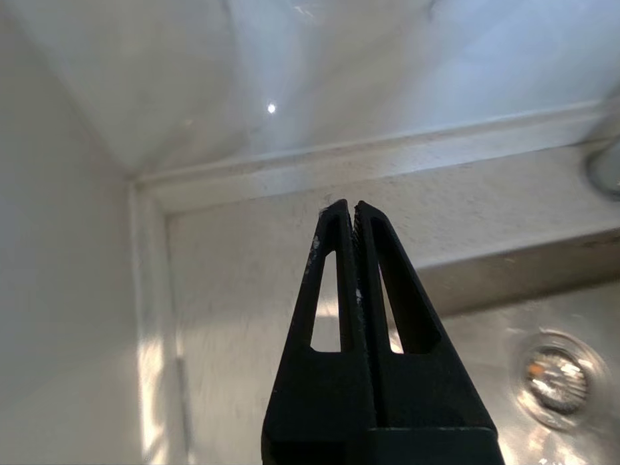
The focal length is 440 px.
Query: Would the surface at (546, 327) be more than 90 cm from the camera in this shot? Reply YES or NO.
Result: NO
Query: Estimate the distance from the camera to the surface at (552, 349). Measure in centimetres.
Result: 56.4
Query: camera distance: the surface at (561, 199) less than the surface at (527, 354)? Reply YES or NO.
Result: YES
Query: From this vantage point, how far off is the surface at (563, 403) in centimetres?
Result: 53.8
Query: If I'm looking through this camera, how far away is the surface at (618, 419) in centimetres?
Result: 52.8
